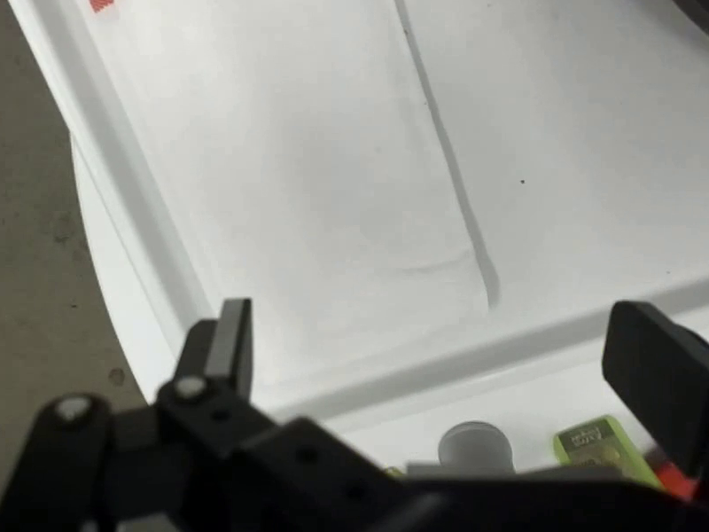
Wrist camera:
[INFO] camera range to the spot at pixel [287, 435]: 0.097 metres
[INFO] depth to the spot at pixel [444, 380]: 0.405 metres
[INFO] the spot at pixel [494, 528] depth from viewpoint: 0.086 metres
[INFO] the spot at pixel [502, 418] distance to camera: 0.424 metres
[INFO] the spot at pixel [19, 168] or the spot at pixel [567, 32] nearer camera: The spot at pixel [567, 32]
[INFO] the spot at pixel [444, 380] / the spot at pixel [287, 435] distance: 0.317 metres
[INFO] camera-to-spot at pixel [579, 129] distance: 0.368 metres
